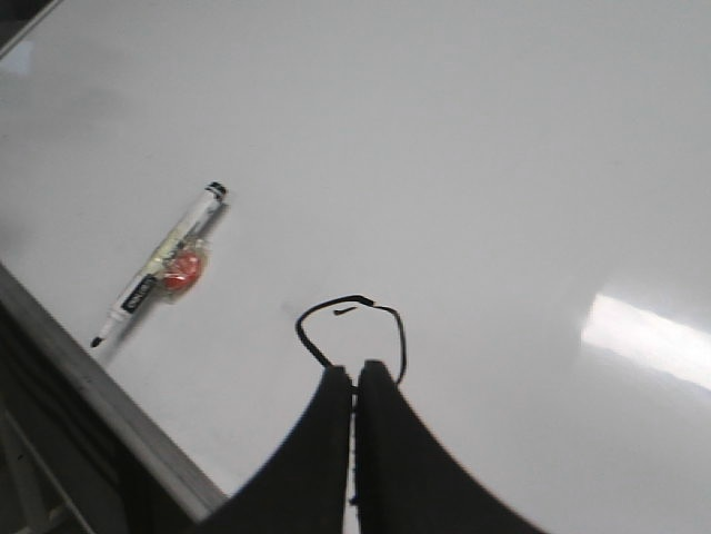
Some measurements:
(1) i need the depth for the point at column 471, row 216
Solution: Around 33.7 centimetres
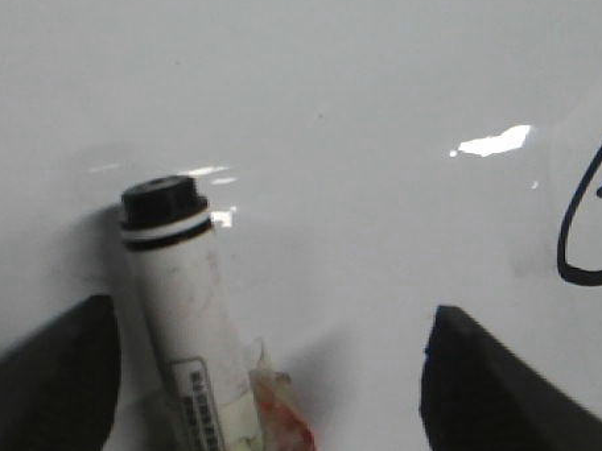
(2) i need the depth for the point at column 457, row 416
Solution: Around 10.3 centimetres
